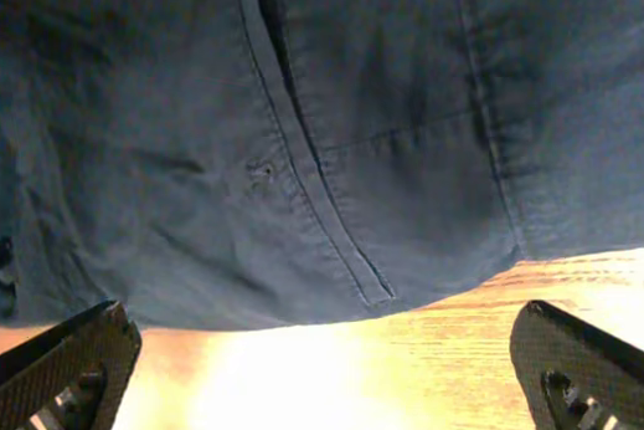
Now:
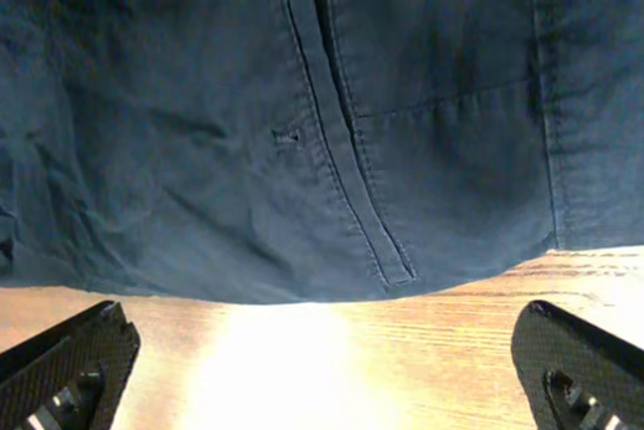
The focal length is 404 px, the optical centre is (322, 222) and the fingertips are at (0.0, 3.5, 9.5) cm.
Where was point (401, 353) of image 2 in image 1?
[393, 368]
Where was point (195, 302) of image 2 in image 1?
[189, 333]
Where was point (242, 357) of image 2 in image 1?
[240, 382]
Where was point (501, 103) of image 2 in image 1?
[451, 132]
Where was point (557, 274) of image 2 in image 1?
[533, 282]
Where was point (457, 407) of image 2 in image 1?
[452, 418]
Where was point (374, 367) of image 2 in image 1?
[368, 384]
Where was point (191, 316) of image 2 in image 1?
[187, 346]
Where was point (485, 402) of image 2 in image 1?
[479, 412]
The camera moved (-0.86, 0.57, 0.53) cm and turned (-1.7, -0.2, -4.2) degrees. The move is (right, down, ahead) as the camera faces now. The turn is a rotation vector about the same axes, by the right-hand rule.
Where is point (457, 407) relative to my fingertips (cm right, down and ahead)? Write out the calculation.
Match in image 1: (452, 418)
Lens distortion: small
Corrected for the turn = (452, 418) rotated by (1.7, 0.2, 4.2) degrees = (438, 412)
Shift in x = 438 − 457 = -19 px
Pixels from centre = 438 − 322 = 116 px
Depth = (focal length × move right − pixels from centre × move ahead) / shift = (404 × (-0.86) − 116 × 0.53) / (-19) = (-347.44 − 61.48) / (-19) = -408.92 / (-19) = 21.5 cm
Right of the camera = (x − centre x) × depth / focal length = (457 − 322) × 21.5 / 404 = 7.2 cm
Down from the camera = (y − centre y) × depth / focal length = (407 − 222) × 21.5 / 404 = 9.8 cm
From the fingertips = (right, down, depth) − fingertips = (7.2, 9.8, 21.5) − (0.0, 3.5, 9.5) = (7.2, 6.3, 12.0) cm
Between the fingers? no
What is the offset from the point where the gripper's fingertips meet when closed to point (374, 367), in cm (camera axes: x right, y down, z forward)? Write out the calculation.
Match in image 1: (368, 384)
Lens distortion: small, but the shift is too small to rely on once the turn is undone
Estimated depth ≈ 23.9 cm
Right of the camera = (x − centre x) × depth / focal length = (374 − 322) × 23.9 / 404 = 3.1 cm
Down from the camera = (y − centre y) × depth / focal length = (367 − 222) × 23.9 / 404 = 8.6 cm
From the fingertips = (right, down, depth) − fingertips = (3.1, 8.6, 23.9) − (0.0, 3.5, 9.5) = (3.1, 5.1, 14.4) cm
Between the fingers? no
